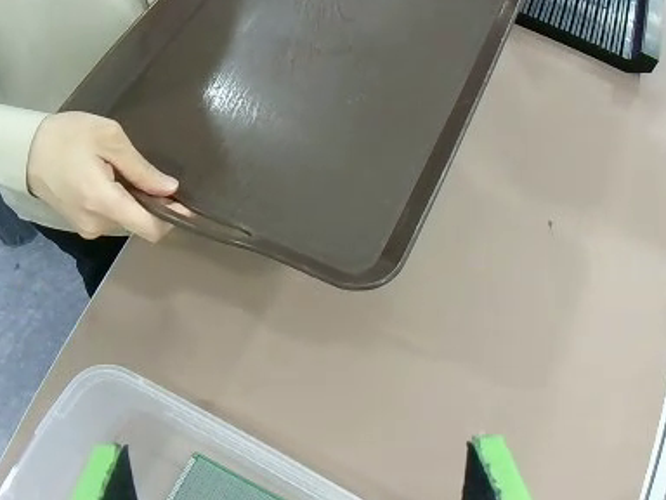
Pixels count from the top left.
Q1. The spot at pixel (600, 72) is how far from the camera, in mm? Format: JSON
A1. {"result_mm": 788}

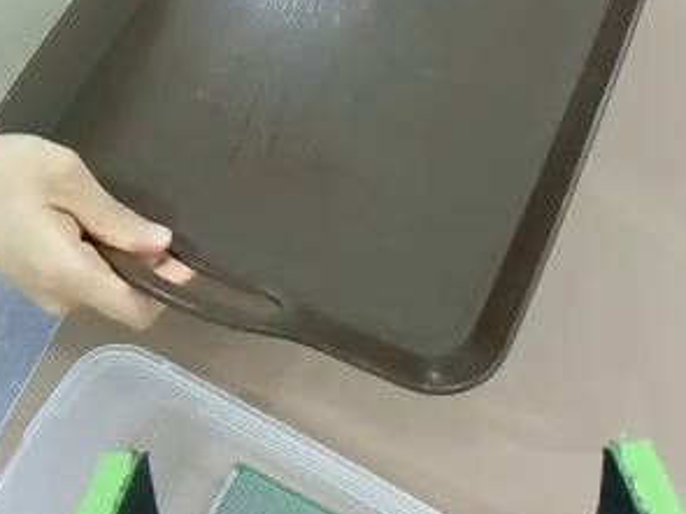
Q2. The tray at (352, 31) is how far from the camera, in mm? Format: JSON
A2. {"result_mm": 516}

